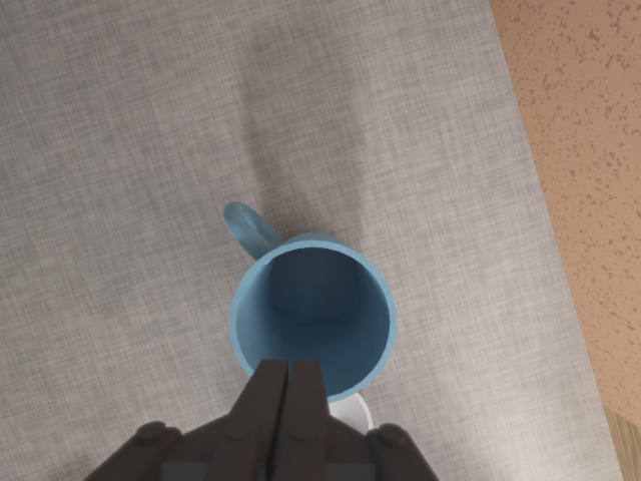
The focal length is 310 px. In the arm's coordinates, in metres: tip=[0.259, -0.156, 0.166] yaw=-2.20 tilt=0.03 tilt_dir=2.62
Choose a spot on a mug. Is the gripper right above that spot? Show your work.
Mug: pixel (309, 305)
Going straight down, the gripper lands at: (306, 285)
Gap right in the picture ≈ 0.003 m
Gap up in the picture ≈ -0.015 m
Picture right, in the arm's axes = (cos(yaw), sin(yaw)) = (cos(-2.20), sin(-2.20)) = (-0.589, -0.808)
Picture up, in the arm's axes = (-sin(yaw), cos(yaw)) = (0.808, -0.589)
Move = gap right * picture right + gap up * picture up = 0.003 * (-0.589, -0.808) + (-0.015) * (0.808, -0.589) = (-0.014, 0.006) m
New position = tip + move = (0.259, -0.156) + (-0.014, 0.006) = (0.245, -0.150) m
Distance to move = sqrt((-0.014)^2 + 0.006^2) = 0.015 m
Lined up (within 0.02 m)? 0.015 < 0.02, so yes
